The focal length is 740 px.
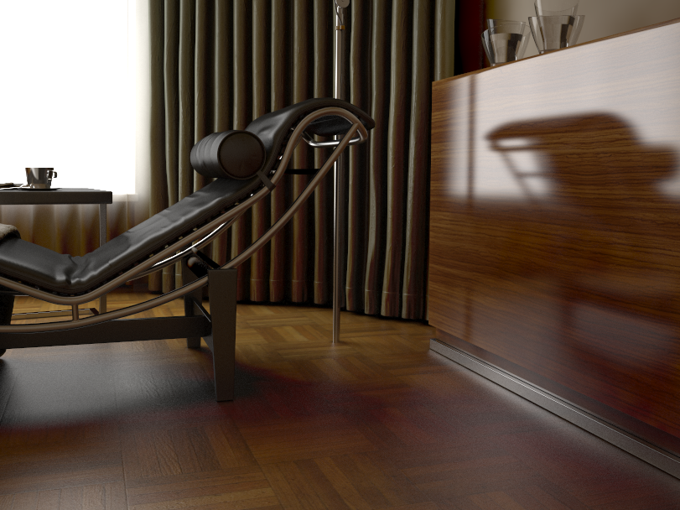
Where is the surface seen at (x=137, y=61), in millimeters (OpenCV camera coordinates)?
(-974, -931, 3528)

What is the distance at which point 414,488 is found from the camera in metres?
1.42

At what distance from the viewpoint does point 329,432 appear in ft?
5.65

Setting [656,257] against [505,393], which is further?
[505,393]

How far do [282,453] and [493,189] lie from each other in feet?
3.11

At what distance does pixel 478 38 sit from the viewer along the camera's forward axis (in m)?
2.97

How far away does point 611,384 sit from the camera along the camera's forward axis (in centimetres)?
163

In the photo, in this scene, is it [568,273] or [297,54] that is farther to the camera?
[297,54]

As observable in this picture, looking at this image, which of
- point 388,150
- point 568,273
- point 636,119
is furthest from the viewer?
point 388,150

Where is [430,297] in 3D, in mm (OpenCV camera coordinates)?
(303, 140, 2490)

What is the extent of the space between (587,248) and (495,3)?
5.02ft

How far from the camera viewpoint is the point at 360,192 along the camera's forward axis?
10.1ft

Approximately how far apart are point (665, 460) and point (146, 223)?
1570 millimetres

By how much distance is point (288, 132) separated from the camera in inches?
78.3

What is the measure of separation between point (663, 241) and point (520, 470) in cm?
54

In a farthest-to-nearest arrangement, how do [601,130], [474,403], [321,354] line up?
1. [321,354]
2. [474,403]
3. [601,130]

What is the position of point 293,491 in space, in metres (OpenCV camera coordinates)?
(-0.09, 0.44, 1.41)

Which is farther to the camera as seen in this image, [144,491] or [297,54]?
[297,54]

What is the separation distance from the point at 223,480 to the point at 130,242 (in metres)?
0.83

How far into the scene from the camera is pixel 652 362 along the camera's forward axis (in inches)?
59.3

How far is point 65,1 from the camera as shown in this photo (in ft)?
11.2

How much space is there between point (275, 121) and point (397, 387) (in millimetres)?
809

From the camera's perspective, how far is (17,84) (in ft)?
11.1
